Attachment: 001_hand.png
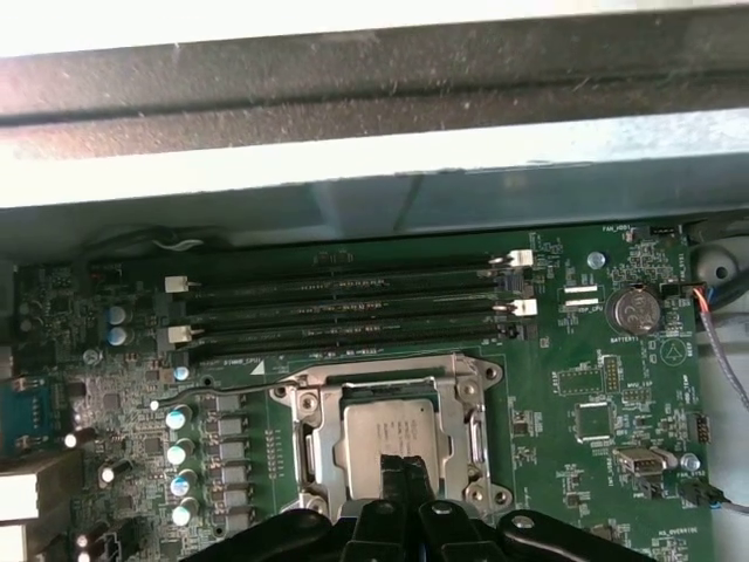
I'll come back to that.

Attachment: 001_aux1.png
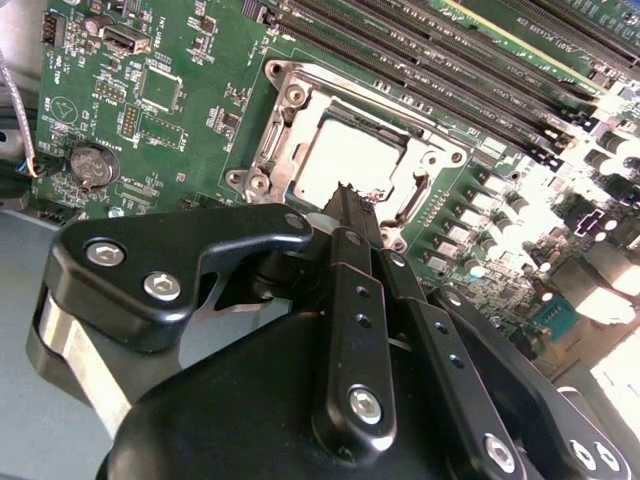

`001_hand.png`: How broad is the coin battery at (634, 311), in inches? Somewhere near 0.9 inches.
